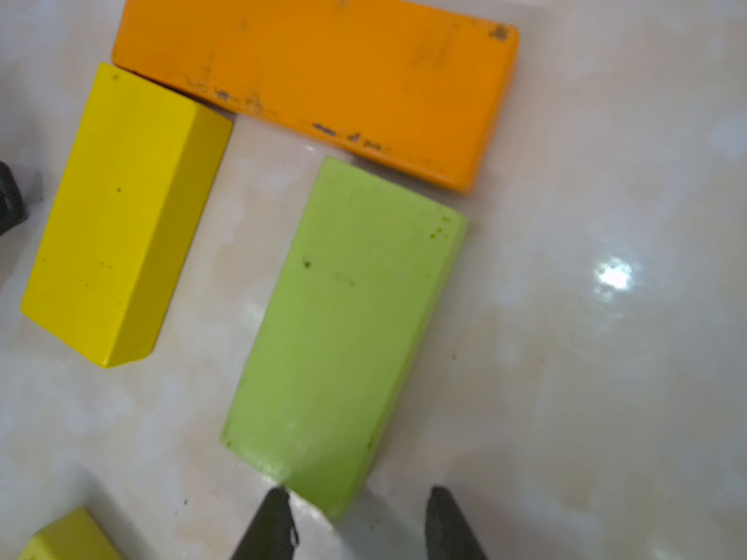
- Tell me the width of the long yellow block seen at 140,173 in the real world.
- Around 1.3 inches.
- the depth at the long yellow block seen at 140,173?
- Around 4.1 inches.
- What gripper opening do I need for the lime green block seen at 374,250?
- Around 1.2 inches.
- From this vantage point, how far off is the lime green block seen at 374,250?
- Around 3.4 inches.
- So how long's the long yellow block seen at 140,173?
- Around 2.3 inches.
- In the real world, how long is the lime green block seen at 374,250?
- Around 2.3 inches.
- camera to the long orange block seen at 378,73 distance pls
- Around 3.5 inches.
